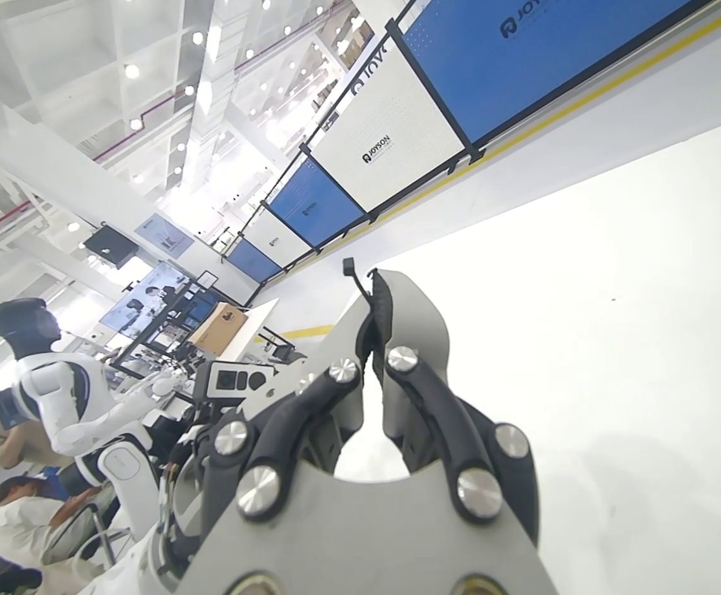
[request] What's the z-distance of pixel 373,172 from the camera, in feet? Answer in a sentence.
[reply] I'd say 9.1 ft.
[request] Which is closest to the camera between pixel 91,32 and pixel 713,102? Answer in a sentence.
[reply] Pixel 713,102 is closer.
[request] I want to know how far pixel 228,20 is from the camera. Use feet. Answer in a sentence.
[reply] I'd estimate 14.6 ft.
[request] between pixel 395,3 and pixel 610,161 which is further from camera
Tell me briefly.
[reply] Pixel 395,3, by depth.
